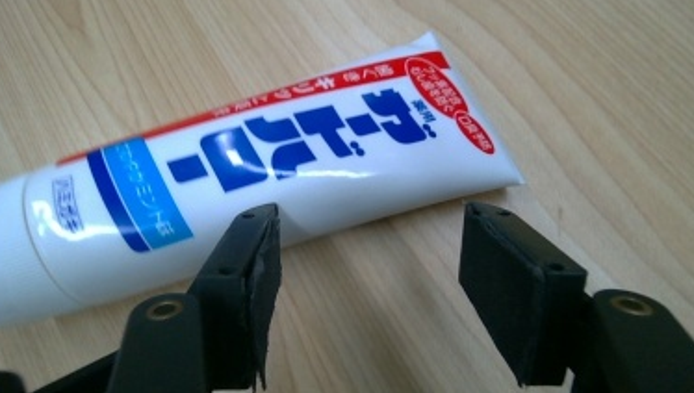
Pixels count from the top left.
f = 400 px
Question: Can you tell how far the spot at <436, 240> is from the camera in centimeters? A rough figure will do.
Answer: 13 centimetres

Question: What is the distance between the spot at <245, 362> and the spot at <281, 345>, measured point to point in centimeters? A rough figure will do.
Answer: 5 centimetres

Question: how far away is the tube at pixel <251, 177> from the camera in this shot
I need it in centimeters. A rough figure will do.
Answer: 10 centimetres

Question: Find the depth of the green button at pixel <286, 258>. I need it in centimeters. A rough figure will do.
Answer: I can't spot any green button.

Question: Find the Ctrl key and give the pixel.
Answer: I'd need a view that shows the Ctrl key, and this one doesn't.

